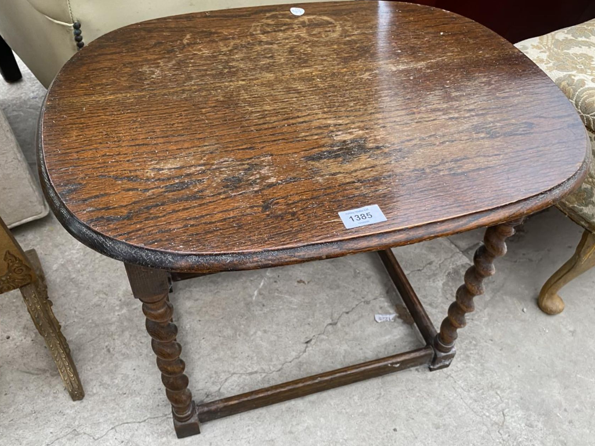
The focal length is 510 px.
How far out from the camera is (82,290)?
4.15ft

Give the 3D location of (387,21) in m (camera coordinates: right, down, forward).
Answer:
(0.18, -0.41, 1.03)

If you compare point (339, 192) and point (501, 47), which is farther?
point (501, 47)

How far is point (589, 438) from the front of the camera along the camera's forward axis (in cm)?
110

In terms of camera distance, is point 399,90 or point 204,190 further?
point 399,90

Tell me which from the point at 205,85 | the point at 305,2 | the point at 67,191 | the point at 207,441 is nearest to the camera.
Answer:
the point at 67,191

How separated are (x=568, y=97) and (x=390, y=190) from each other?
629 mm

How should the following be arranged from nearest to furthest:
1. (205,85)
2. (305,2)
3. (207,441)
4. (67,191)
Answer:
(67,191) < (205,85) < (207,441) < (305,2)

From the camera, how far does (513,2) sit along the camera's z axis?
1.60 m

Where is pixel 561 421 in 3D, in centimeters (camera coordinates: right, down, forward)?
(58, 43, 111)

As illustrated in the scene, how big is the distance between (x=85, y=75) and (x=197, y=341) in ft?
2.11

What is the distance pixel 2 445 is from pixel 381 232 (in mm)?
894

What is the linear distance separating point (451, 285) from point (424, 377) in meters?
0.29

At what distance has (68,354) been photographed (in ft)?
3.50

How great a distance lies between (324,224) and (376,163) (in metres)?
0.14

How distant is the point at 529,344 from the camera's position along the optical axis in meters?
1.24

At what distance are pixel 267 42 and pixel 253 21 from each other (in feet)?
0.29

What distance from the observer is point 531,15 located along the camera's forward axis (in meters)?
1.68

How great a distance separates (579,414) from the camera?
1.13 meters

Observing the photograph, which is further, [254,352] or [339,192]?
[254,352]

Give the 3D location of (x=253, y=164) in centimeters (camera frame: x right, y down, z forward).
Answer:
(-6, -8, 71)

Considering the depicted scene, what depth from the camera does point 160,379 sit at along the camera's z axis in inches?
43.8

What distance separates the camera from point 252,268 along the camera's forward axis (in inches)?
23.9
